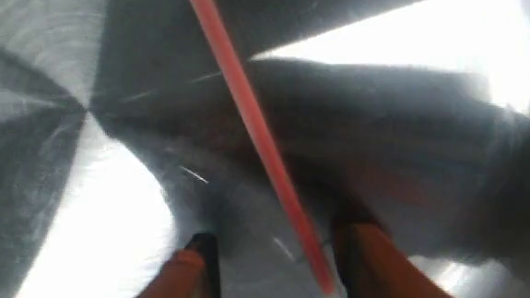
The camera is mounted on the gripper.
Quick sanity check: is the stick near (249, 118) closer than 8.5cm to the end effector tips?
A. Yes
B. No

A.

